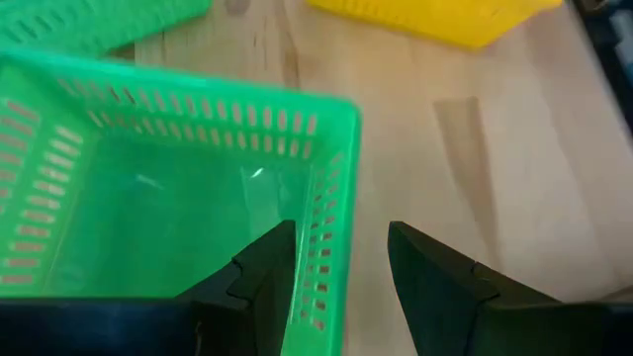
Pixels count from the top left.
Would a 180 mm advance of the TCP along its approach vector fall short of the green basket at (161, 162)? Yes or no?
No
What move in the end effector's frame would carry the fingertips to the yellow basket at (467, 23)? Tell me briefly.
Go 81 mm right, 80 mm up and 122 mm forward.
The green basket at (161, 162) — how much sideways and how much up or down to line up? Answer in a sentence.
Depth aside, aligning with the green basket at (161, 162) needs a move of 98 mm left and 4 mm up.
